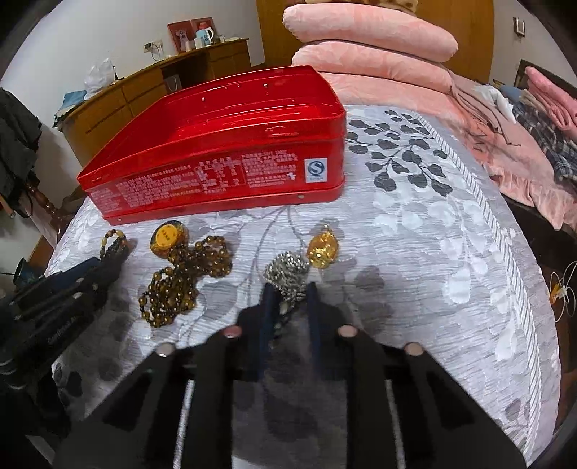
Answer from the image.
<question>To get the patterned cloth at (435, 266) more centred, should the arm rotate the camera a bit left?</question>
<answer>No</answer>
<question>Is a small leftward camera yaw a good way to centre the patterned cloth at (435, 266)?</question>
<answer>No</answer>
